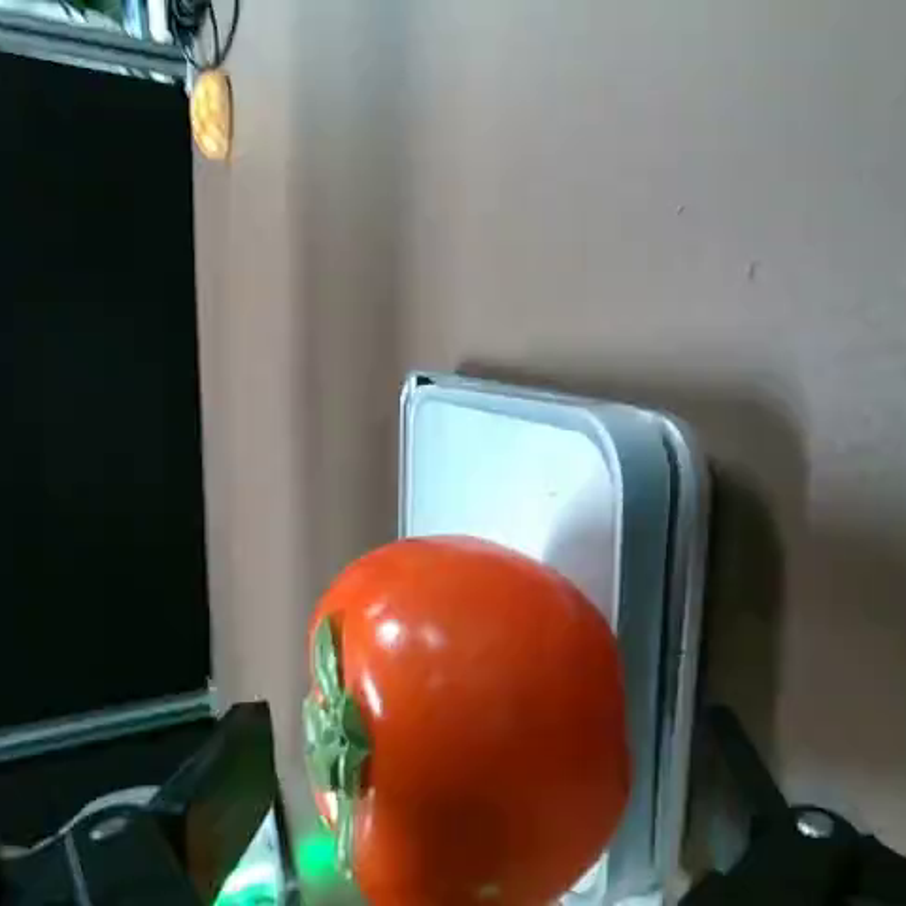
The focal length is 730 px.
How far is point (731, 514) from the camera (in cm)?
19.2
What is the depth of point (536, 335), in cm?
27.3
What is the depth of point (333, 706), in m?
0.146
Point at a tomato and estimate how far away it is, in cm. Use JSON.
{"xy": [482, 774], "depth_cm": 13.3}
